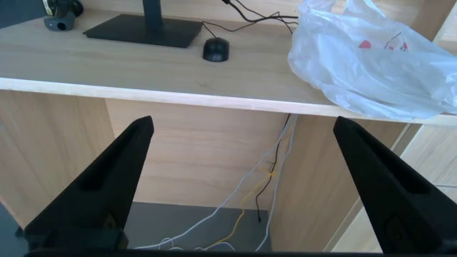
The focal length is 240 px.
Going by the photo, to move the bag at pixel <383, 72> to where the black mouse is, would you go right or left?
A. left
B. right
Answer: A
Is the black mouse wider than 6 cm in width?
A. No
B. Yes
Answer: A
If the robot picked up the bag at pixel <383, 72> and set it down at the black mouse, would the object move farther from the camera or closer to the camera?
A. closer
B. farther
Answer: B
